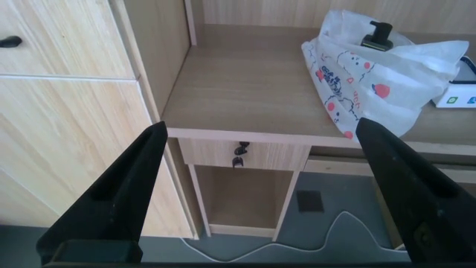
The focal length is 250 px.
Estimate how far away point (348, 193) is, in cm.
111.7
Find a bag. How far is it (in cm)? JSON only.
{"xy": [375, 85], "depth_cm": 39.4}
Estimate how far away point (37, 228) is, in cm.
100.3
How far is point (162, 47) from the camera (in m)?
0.472
